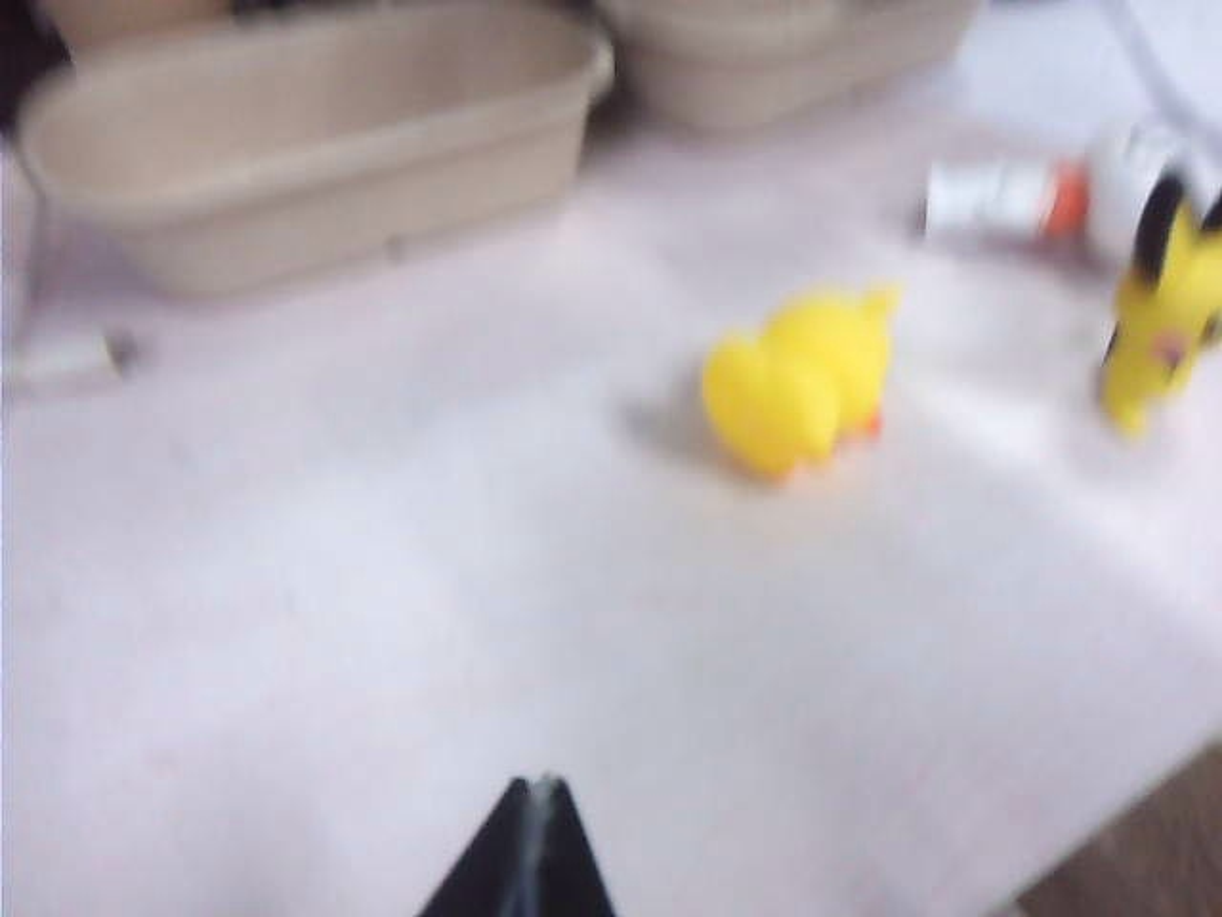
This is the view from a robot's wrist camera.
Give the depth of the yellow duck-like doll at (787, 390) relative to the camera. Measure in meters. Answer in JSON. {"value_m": 0.201}
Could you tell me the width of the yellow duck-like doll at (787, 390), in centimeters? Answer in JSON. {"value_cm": 4.8}
